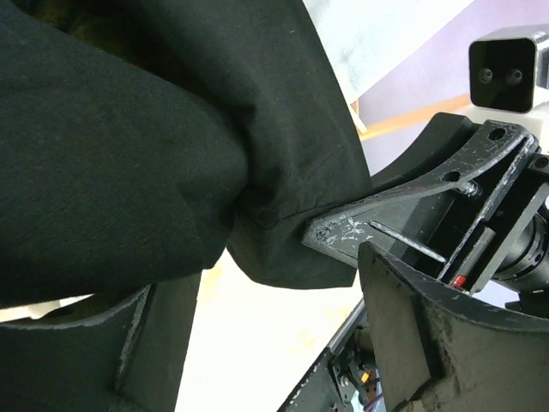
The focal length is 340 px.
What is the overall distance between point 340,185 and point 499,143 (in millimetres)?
86

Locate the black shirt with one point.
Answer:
[129, 154]

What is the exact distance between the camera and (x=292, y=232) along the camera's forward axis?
146 mm

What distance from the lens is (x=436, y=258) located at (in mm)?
172

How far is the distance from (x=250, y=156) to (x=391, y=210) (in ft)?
0.262

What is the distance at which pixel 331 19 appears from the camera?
161mm

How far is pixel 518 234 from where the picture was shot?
6.74 inches

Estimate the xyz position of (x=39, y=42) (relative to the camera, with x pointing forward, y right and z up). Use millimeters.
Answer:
(72, -52, 36)

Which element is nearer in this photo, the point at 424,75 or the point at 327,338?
the point at 327,338

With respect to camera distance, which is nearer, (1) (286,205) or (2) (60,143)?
(2) (60,143)

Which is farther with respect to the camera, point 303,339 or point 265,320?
point 303,339

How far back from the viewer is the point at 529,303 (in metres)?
0.247

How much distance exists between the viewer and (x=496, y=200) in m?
0.168

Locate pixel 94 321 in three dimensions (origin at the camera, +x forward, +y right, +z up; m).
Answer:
(0.066, -0.037, -0.023)

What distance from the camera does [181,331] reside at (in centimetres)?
11.9

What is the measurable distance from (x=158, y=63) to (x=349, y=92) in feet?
0.319

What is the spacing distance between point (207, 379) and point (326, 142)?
0.249 m

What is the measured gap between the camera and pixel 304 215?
0.143 m
